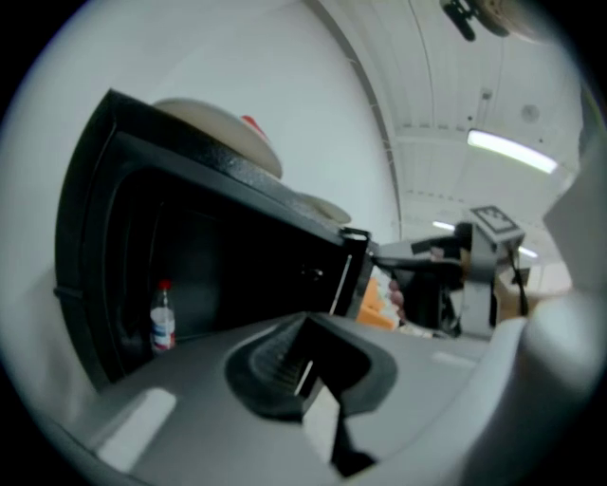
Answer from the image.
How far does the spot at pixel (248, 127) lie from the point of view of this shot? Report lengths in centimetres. 7.4 cm
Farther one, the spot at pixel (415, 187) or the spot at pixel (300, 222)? the spot at pixel (415, 187)
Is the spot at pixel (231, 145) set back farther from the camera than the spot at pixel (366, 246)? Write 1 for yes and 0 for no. 0
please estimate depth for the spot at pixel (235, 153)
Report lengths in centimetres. 8.9 cm
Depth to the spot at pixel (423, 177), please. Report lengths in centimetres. 195.7 cm
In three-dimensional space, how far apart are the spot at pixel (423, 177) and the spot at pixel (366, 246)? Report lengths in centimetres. 281.2 cm
